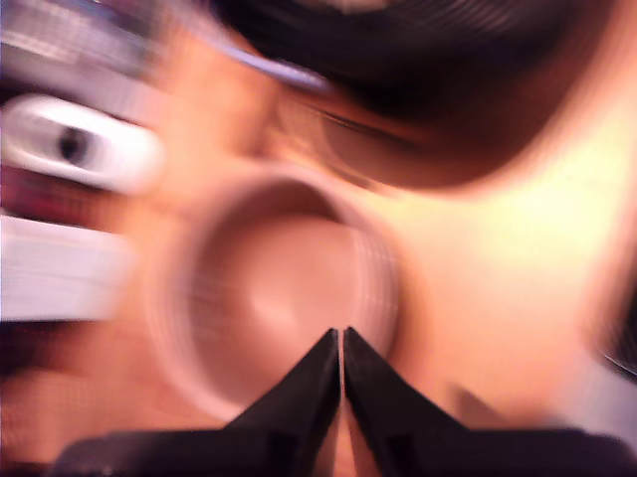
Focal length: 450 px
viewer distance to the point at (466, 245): 0.358 m
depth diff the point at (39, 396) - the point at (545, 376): 0.151 m
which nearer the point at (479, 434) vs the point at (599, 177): the point at (479, 434)
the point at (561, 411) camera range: 0.307 m
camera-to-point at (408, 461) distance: 0.061 m
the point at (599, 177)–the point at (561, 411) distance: 0.165 m
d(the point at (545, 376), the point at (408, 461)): 0.300 m
